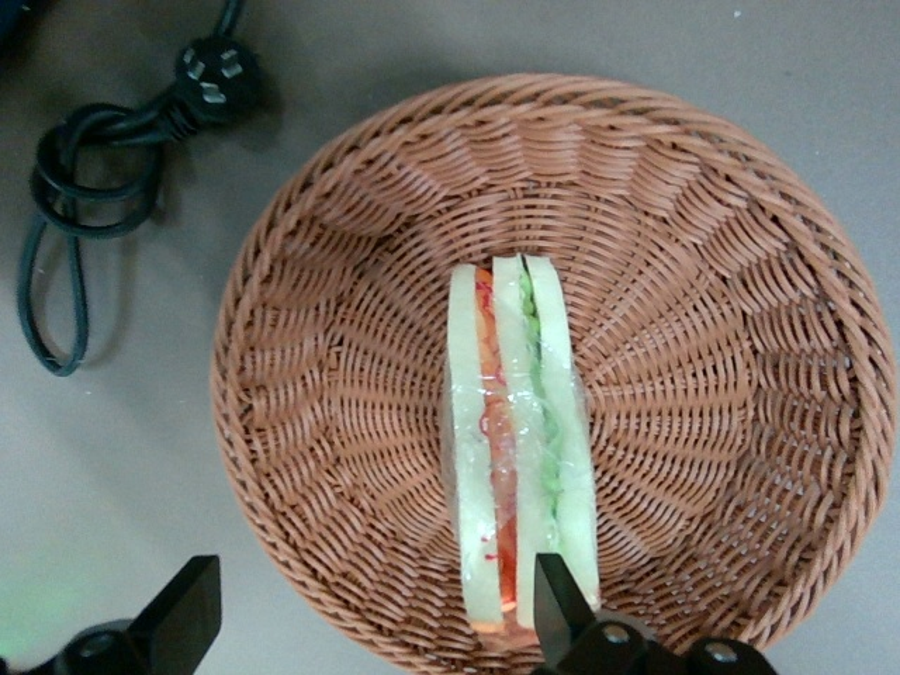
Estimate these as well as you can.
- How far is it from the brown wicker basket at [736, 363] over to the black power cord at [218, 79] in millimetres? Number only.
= 271
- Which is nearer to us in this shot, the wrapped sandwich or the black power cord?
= wrapped sandwich
